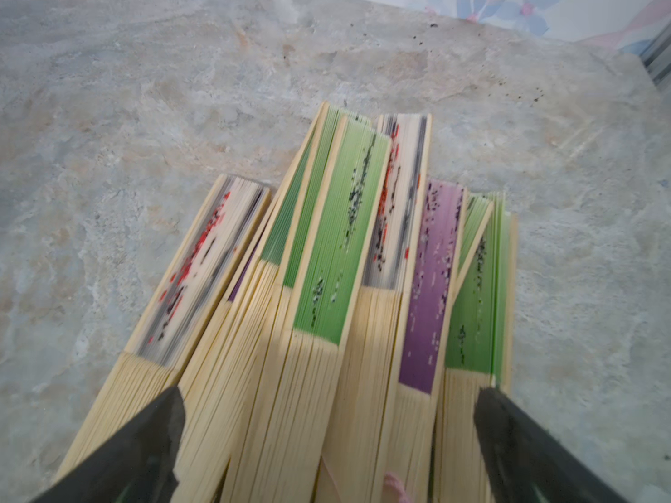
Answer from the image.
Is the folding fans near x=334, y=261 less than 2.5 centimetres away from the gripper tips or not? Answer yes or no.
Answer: No
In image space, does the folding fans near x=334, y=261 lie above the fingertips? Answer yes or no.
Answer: Yes
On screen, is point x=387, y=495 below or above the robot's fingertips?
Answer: Below
